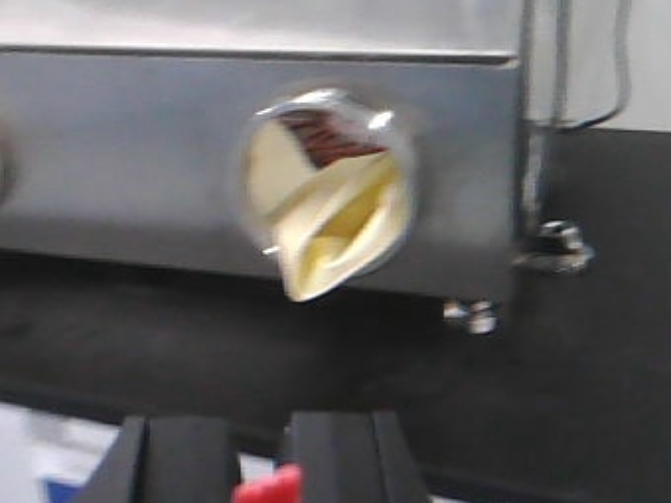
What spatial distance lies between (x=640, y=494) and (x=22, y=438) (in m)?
0.472

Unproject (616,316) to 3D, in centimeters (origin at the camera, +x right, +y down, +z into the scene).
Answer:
(22.6, 5.2, 81.1)

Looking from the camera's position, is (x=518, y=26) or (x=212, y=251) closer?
(x=518, y=26)

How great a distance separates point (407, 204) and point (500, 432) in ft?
0.584

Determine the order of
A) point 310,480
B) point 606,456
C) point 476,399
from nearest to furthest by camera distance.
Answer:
point 310,480 → point 606,456 → point 476,399

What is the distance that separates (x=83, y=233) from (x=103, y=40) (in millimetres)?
195

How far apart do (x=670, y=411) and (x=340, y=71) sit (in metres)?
0.332

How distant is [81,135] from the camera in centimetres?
81.6

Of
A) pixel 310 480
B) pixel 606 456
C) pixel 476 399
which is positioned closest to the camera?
pixel 310 480

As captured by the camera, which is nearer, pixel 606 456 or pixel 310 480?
pixel 310 480

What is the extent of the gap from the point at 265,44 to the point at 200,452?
24.78 inches

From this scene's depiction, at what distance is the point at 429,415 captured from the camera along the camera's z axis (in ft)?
2.294

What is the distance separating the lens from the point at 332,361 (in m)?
0.765

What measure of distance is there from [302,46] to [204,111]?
0.357 ft

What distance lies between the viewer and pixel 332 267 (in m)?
0.737

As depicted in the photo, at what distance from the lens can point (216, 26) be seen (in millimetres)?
721

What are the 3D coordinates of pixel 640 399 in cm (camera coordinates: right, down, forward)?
(21.3, 10.4, 70.8)

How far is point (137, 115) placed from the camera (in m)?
0.789

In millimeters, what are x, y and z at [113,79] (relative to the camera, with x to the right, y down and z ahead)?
(-180, -140, 780)

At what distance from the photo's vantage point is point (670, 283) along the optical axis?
862 millimetres

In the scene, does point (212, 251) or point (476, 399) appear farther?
point (212, 251)

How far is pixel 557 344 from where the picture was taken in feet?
2.545

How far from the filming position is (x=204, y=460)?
10.8 cm
